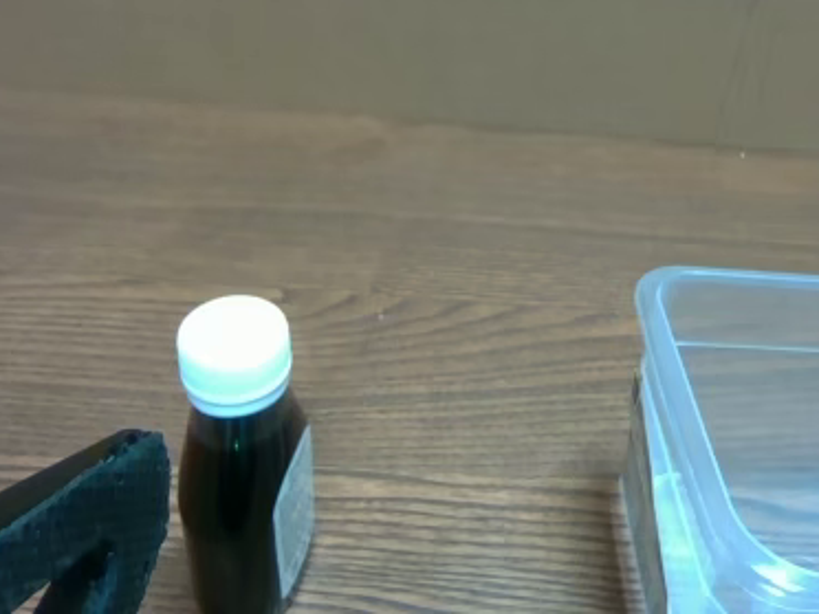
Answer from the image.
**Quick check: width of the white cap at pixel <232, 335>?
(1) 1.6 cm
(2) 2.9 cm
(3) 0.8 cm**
(2)

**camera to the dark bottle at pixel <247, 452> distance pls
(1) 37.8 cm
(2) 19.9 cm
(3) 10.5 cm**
(2)

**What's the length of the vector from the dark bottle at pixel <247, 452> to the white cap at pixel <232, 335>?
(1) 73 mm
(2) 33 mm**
(2)

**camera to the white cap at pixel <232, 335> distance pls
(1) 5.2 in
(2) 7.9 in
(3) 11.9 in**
(2)

